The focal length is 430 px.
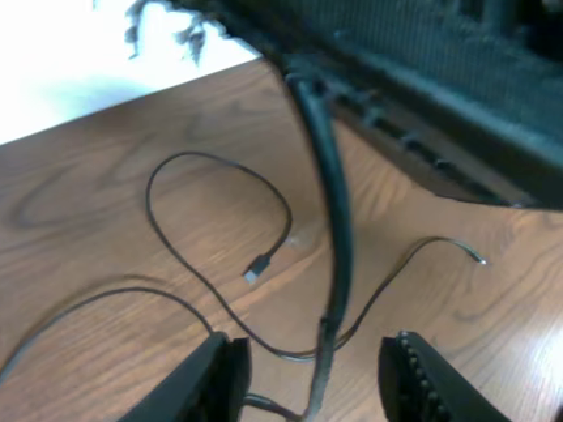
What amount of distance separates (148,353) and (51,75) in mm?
339

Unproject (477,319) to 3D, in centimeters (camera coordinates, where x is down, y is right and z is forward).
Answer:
(16.2, 29.3, 61.3)

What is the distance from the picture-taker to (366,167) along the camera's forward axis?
69.7 centimetres

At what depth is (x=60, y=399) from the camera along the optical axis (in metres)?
0.432

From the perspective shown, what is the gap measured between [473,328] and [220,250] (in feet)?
1.258

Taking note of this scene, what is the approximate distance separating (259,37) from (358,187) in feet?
2.064

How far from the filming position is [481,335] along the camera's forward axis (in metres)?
0.603

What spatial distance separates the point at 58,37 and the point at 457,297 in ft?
2.032

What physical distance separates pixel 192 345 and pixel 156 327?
0.046 metres

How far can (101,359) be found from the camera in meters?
0.459

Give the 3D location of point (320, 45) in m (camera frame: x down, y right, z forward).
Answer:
(-0.020, 0.005, 0.051)

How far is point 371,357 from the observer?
540mm

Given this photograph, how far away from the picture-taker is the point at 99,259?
1.671 feet

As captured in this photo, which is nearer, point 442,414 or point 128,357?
point 442,414

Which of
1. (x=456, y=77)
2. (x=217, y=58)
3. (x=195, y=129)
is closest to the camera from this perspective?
(x=456, y=77)

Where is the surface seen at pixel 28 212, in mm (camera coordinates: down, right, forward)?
(1, -292, 513)

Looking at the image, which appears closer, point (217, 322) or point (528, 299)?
point (217, 322)

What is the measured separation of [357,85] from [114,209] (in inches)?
21.01

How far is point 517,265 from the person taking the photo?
69.0 cm

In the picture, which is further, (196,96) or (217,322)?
(196,96)

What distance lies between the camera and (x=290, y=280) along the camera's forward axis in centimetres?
56.1

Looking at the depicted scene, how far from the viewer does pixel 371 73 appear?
2.02 inches

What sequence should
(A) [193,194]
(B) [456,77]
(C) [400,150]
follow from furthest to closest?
(A) [193,194] > (C) [400,150] > (B) [456,77]
